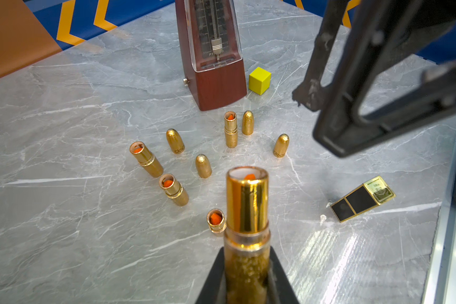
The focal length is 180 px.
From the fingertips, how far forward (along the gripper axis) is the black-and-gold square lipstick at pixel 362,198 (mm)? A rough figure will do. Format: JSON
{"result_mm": 81}

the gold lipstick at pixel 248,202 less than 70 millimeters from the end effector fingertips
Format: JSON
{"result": true}

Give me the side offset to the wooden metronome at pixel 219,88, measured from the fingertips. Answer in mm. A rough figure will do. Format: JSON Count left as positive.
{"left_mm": 46}

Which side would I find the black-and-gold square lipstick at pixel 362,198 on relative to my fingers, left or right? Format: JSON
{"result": "right"}

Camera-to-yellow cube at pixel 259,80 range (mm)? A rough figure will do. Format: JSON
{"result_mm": 312}

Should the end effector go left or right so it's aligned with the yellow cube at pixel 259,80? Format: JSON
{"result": "right"}

